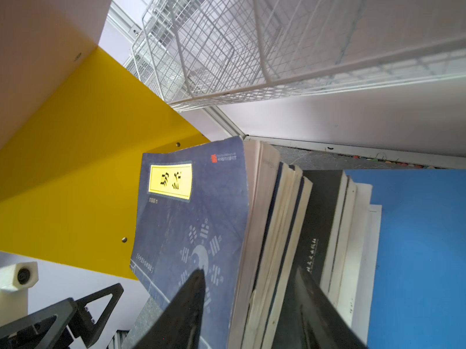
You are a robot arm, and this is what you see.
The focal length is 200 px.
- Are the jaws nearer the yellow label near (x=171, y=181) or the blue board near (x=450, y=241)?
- the yellow label
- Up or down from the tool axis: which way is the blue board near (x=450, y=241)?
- down
